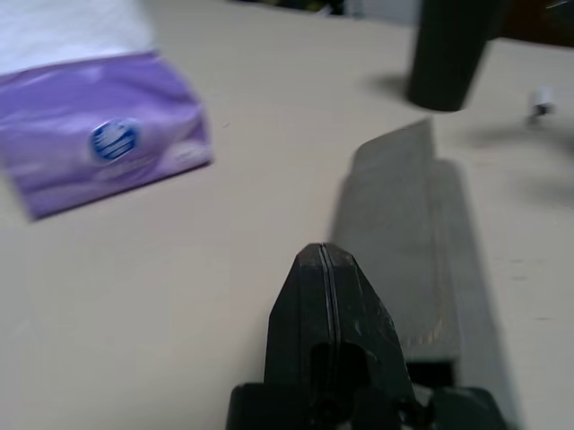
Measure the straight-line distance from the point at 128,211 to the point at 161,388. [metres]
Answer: 0.118m.
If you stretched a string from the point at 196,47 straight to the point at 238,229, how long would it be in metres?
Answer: 0.424m.
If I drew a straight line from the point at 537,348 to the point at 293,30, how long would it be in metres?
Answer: 0.620m.
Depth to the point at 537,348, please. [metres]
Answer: 0.142m.
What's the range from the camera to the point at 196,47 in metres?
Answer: 0.517m.
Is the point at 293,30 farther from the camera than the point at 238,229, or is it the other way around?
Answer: The point at 293,30.
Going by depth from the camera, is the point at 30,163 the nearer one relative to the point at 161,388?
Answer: Nope.
